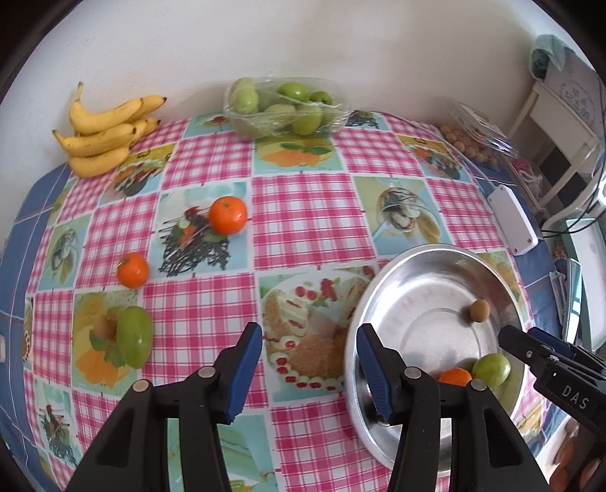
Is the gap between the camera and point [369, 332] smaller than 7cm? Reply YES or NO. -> NO
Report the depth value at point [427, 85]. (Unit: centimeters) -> 32.0cm
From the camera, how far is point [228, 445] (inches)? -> 5.9in
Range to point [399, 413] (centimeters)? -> 6.2cm
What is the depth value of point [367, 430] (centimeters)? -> 13.8cm
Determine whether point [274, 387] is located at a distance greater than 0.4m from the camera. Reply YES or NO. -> NO
